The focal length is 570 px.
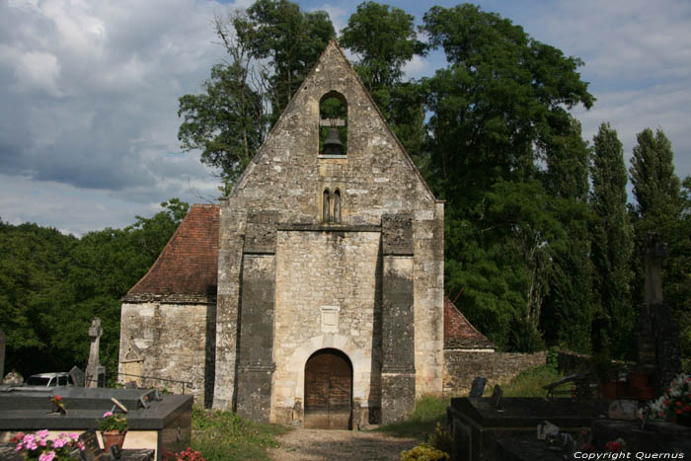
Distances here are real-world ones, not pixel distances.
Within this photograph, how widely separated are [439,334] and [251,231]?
559cm

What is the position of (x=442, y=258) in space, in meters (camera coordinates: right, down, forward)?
(2.58, 0.73, 15.13)

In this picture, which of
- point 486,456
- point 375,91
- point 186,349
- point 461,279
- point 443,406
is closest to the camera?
point 486,456

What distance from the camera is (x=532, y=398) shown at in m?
9.43

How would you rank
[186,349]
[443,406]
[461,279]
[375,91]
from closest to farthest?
[443,406], [186,349], [461,279], [375,91]

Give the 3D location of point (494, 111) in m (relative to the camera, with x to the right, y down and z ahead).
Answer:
(5.74, -4.62, 22.02)

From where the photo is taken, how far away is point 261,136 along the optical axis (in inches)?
1168

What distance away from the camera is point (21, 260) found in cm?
2778

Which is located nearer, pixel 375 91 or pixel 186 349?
pixel 186 349

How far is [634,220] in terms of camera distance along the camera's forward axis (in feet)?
94.7

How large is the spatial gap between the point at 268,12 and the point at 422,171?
37.1 ft

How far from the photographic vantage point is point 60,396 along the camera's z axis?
8578 mm

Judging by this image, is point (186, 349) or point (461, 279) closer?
point (186, 349)

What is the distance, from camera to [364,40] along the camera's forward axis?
26.3 m

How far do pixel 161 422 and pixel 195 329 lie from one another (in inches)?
346

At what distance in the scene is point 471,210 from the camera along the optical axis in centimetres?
2300

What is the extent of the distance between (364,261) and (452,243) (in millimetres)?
8319

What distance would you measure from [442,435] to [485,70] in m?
15.9

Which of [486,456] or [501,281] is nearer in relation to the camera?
[486,456]

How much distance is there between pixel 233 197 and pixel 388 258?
14.9ft

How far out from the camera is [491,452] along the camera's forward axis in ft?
24.8

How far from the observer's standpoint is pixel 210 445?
10281 mm

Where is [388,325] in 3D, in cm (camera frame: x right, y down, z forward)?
(105, 231, 1389)
